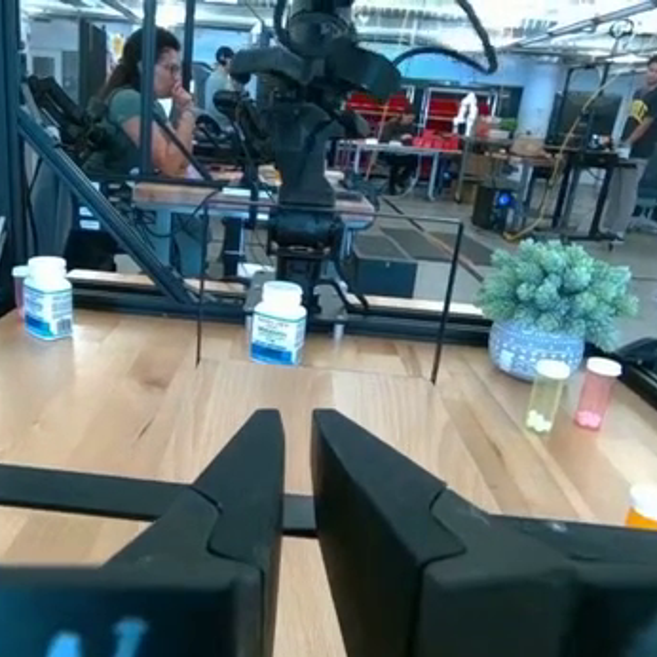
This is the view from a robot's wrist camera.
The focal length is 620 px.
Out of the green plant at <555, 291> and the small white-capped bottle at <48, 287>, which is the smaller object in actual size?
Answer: The small white-capped bottle.
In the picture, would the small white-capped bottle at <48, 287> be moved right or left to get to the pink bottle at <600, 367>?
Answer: Right.
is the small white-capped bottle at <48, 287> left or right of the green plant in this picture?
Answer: Left.
